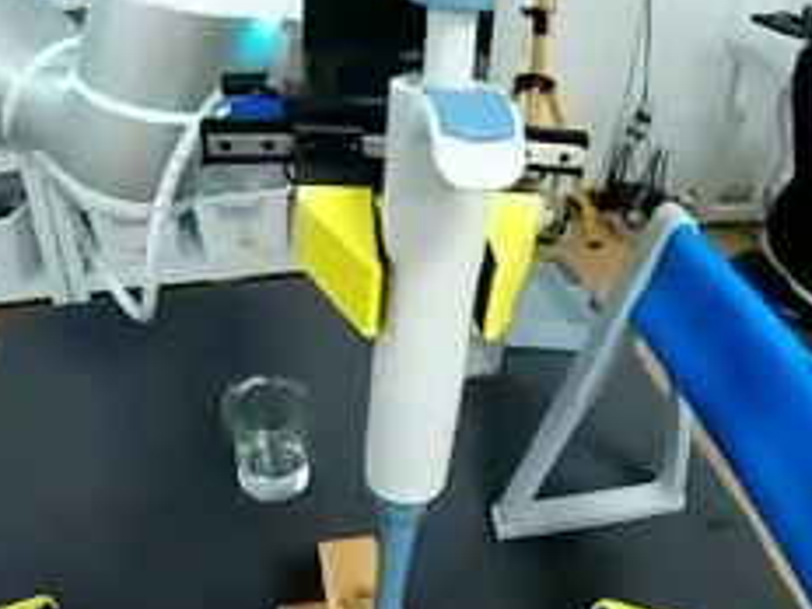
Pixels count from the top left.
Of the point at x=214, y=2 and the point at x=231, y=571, the point at x=214, y=2 is higher.
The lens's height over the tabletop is 45 cm.
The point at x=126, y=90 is 34 cm above the tabletop.
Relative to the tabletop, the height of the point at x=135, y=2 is 39 cm.
